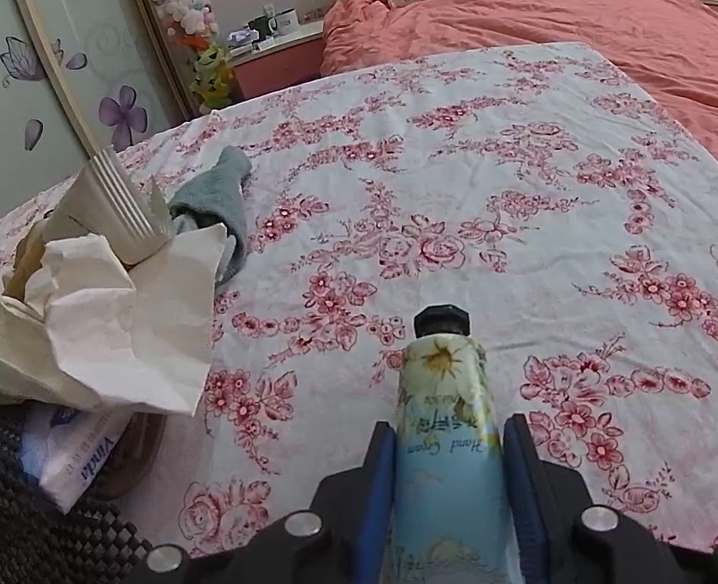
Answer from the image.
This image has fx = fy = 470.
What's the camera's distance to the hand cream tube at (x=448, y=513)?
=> Estimated at 9.4 centimetres.
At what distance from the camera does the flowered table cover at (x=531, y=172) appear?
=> It's roughly 20.7 centimetres from the lens.
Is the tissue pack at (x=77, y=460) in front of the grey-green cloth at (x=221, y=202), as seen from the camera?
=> yes
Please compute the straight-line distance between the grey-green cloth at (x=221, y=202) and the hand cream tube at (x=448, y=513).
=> Estimated: 17.3 centimetres.
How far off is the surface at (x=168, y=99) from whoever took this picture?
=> Around 207.3 centimetres.
